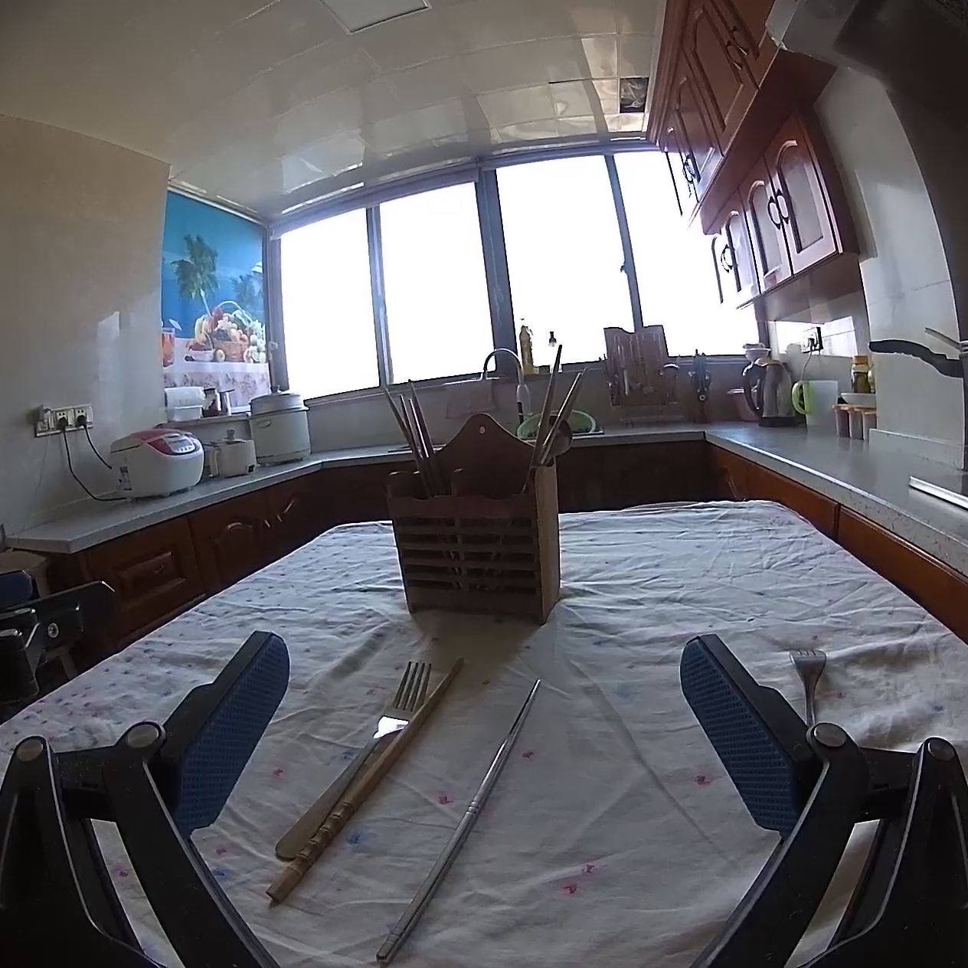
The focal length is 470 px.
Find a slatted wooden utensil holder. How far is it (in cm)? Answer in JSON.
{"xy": [478, 547], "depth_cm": 41.9}
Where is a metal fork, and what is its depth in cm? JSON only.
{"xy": [414, 686], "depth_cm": 32.3}
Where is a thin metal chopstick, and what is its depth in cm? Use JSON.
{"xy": [448, 855], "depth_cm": 17.1}
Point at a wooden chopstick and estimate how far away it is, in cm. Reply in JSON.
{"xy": [367, 783], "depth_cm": 22.0}
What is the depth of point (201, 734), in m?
0.07
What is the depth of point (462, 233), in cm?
222.0
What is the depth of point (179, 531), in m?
1.09
